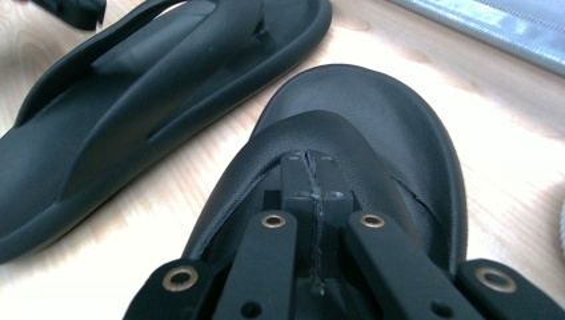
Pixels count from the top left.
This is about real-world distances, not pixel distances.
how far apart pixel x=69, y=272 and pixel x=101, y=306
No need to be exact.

Roughly 3 cm.

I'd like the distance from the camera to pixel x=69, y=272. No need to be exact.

Roughly 17 cm.

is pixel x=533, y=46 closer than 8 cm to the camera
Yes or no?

No.

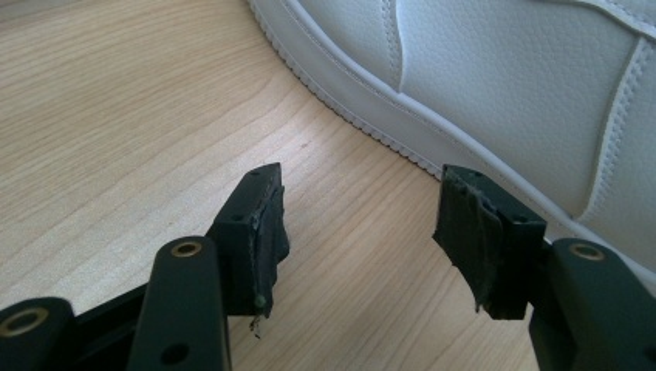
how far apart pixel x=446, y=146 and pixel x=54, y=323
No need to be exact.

Roughly 13 cm.

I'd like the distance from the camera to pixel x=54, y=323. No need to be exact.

Roughly 5 cm.

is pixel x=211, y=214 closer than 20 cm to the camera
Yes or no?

Yes.

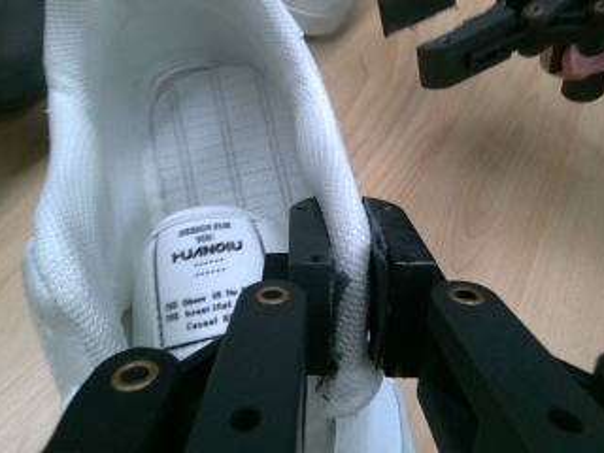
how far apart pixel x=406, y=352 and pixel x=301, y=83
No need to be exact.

Roughly 7 cm.

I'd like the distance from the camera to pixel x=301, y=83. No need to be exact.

Roughly 10 cm.

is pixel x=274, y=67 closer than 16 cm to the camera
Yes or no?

Yes.

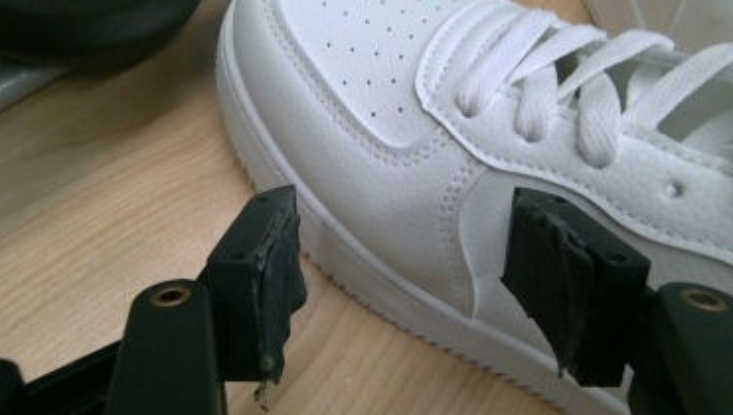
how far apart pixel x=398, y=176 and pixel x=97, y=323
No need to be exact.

Roughly 10 cm.

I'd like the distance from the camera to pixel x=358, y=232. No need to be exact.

Roughly 13 cm.

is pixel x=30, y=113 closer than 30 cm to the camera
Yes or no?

Yes.

